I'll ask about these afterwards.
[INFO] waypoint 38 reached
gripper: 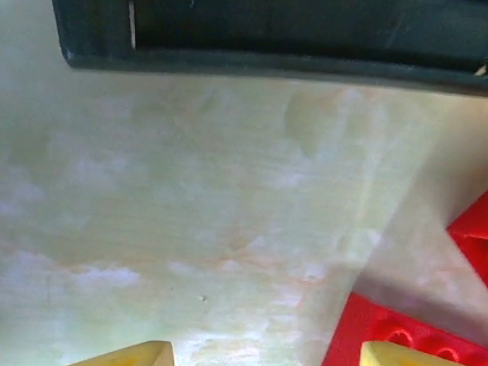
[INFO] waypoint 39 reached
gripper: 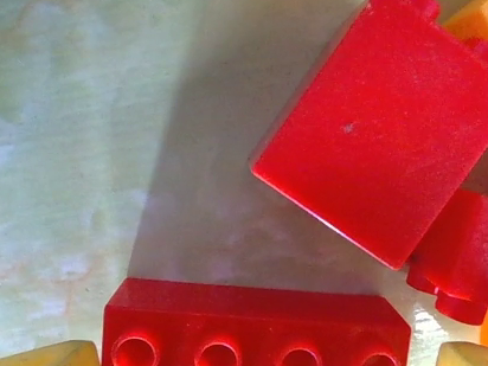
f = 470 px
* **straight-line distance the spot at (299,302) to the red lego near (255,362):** 17mm
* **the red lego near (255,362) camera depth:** 94mm
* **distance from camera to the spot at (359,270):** 113mm
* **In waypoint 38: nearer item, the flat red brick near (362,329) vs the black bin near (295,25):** the black bin
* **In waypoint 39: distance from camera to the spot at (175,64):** 107mm
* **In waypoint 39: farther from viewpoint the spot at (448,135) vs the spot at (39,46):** the spot at (39,46)
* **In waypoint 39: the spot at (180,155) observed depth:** 109mm
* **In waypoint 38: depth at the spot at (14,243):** 129mm
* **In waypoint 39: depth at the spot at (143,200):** 110mm
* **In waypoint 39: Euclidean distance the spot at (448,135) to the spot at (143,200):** 68mm
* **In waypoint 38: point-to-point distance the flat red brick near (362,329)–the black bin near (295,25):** 87mm
